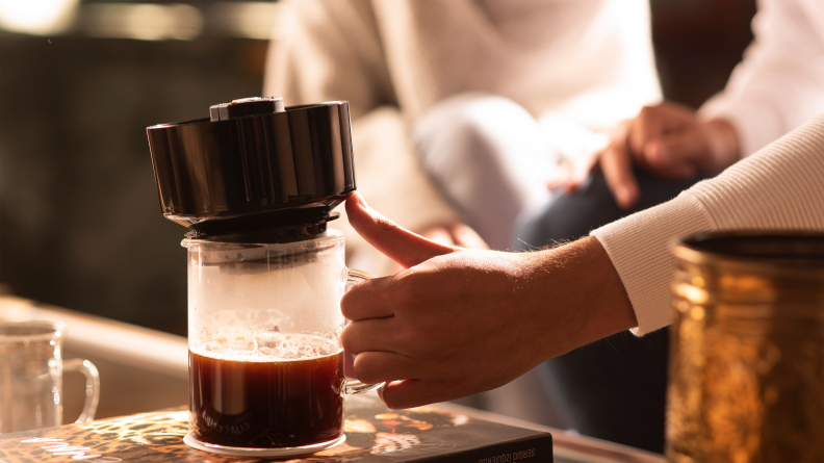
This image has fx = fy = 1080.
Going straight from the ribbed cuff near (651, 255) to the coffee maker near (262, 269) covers twenty-two centimetres.
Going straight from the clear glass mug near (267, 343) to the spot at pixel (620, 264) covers twenty centimetres.
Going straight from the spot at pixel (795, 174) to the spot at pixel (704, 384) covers twenty-three centimetres.
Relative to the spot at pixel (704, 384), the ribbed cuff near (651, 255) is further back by twenty centimetres.
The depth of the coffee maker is sixty centimetres.
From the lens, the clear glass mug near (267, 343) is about sixty centimetres away.
